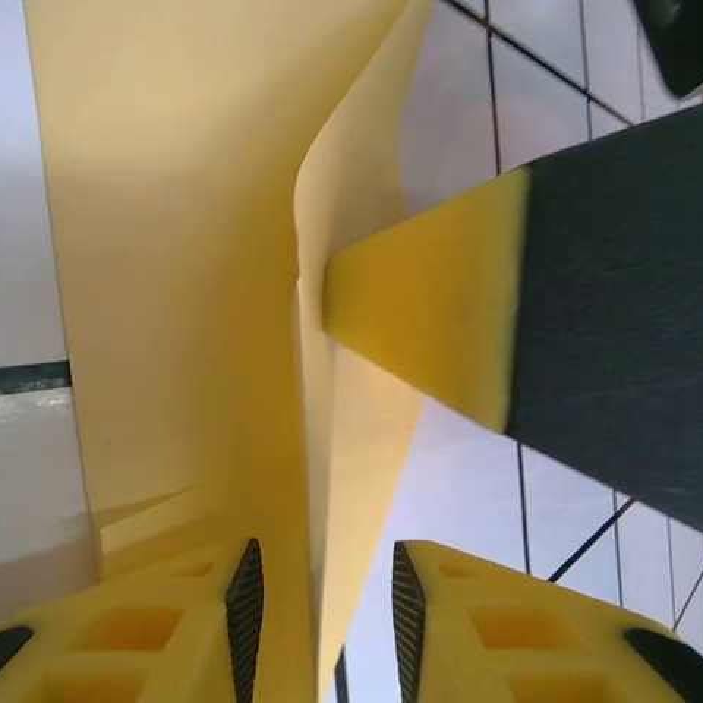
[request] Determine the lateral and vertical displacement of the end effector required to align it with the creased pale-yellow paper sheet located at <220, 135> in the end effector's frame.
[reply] 0.8 inches left, 2.4 inches up
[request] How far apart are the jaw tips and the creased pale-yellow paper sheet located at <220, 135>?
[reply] 3.2 inches
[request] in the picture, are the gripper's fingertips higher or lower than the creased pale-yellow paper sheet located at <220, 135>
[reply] lower
